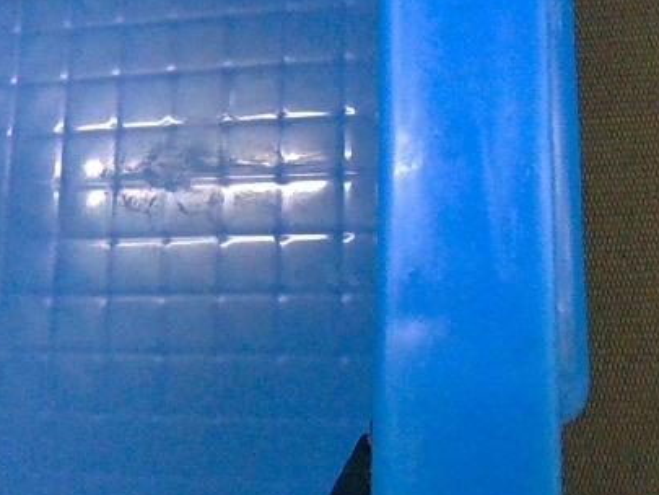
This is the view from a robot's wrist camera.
- Camera-to-surface at (362, 274) range (mm)? Answer in JSON.
- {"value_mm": 217}
- Could you work out the distance between the surface at (259, 61) and the surface at (612, 411) (mm)? Answer in JSON.
- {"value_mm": 174}
- Camera-to-surface at (453, 341) range (mm)? Answer in JSON.
- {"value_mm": 61}
- What's the distance from my viewpoint to the surface at (612, 411) (mm)? Answer in JSON.
- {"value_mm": 218}
- Is the surface at (157, 38) or is the surface at (492, 365) the farther one from the camera? Answer in JSON.
- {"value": "surface at (157, 38)"}
- distance the surface at (157, 38) and the surface at (492, 365)
Give it in mm. Answer in JSON.
- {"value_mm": 220}
- How far into the scene is the surface at (267, 124), counting from the camera (mm)? Answer in JSON.
- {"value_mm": 233}
- Can you tell how far the surface at (259, 61) is from the camera (mm)? Answer in JSON.
- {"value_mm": 236}
